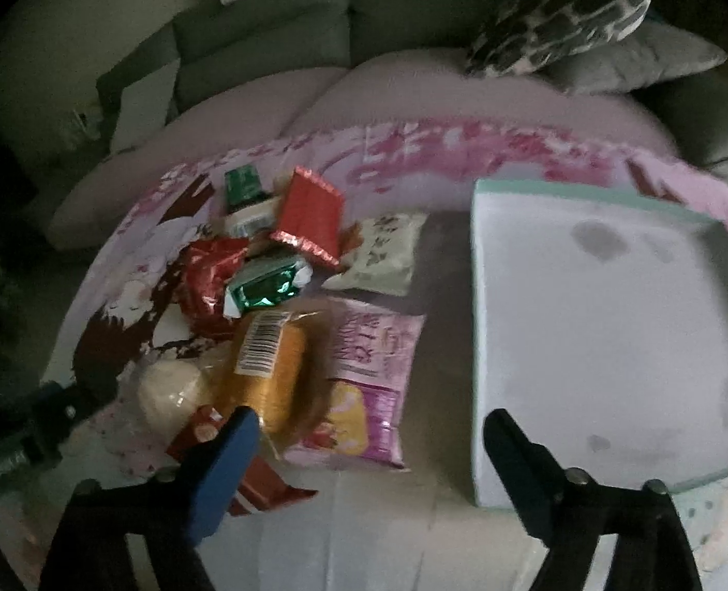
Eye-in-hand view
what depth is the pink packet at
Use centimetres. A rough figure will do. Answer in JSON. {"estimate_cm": 16}
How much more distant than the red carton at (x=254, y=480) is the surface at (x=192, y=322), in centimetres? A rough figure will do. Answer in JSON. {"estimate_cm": 11}
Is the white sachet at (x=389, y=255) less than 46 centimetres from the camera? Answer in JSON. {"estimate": true}
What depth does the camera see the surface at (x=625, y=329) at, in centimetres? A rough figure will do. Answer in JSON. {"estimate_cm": 16}
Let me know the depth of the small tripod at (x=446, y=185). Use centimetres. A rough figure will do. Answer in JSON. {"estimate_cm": null}
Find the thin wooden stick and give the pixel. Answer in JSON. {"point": null}
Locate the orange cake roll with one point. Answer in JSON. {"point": [272, 366]}
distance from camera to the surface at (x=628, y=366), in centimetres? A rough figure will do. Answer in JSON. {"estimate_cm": 15}
